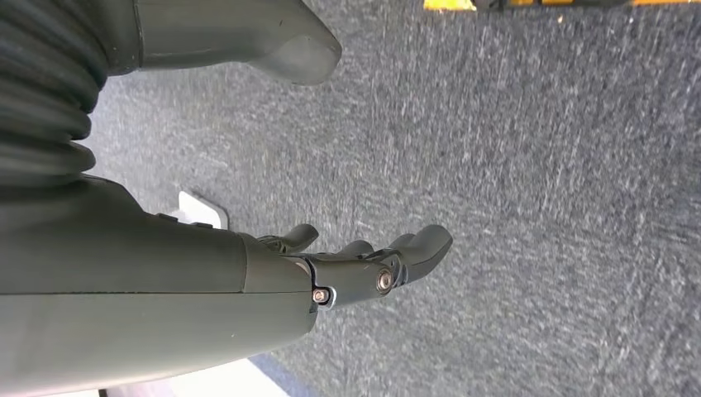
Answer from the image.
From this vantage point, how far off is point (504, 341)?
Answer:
52.4 centimetres
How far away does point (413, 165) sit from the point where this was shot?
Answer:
56.4 centimetres
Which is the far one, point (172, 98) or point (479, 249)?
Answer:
Point (172, 98)
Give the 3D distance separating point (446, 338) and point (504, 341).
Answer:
9.5 centimetres
